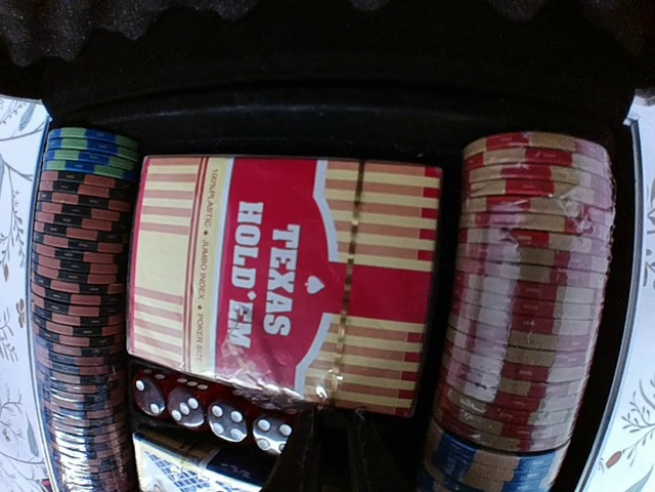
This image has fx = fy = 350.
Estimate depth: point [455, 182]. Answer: 8.3 centimetres
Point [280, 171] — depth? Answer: 8.9 centimetres
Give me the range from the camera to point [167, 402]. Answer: 10.2 centimetres
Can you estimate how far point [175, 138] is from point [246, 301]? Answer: 5.4 centimetres
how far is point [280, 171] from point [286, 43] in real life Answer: 3.3 centimetres
